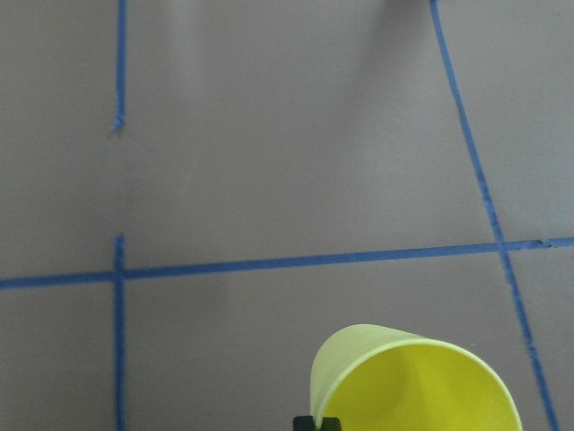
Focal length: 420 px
Pick the nearer of the point at x=325, y=93 and the point at x=263, y=321.
a) the point at x=263, y=321
b) the point at x=325, y=93
a)
